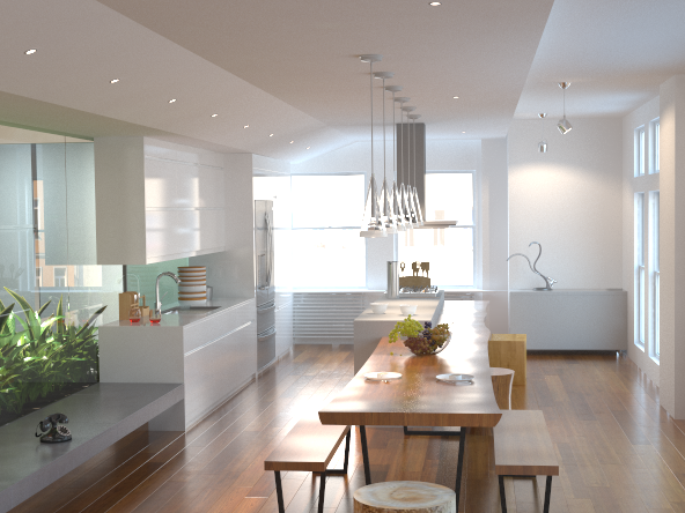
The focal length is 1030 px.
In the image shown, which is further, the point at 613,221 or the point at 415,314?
the point at 613,221

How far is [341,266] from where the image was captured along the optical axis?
42.5 feet

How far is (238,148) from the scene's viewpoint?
31.4ft

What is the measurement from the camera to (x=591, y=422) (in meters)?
7.99

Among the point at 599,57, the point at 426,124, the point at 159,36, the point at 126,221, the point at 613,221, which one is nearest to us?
the point at 159,36

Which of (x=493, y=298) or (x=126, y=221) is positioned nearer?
(x=126, y=221)

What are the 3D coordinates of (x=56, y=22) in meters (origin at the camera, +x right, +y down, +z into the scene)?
(-1.15, -0.94, 4.16)

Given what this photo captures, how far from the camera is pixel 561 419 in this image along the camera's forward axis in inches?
319

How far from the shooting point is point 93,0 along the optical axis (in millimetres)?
4049

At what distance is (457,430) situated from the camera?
25.5 feet

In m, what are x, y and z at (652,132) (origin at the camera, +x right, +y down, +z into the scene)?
(3.02, -1.21, 9.94)

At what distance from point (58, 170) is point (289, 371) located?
419 cm

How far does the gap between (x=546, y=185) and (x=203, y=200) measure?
14.5ft

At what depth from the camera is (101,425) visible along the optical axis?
6.37 metres

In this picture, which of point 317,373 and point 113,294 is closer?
point 113,294

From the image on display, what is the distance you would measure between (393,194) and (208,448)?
2233mm

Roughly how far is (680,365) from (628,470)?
1798 mm

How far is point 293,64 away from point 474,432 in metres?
3.23

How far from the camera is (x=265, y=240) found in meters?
10.8

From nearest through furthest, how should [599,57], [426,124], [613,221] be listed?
1. [599,57]
2. [426,124]
3. [613,221]

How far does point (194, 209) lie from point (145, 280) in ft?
2.56

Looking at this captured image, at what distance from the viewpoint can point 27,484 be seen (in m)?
5.18

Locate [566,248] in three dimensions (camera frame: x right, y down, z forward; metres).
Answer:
(2.62, -0.09, 11.94)
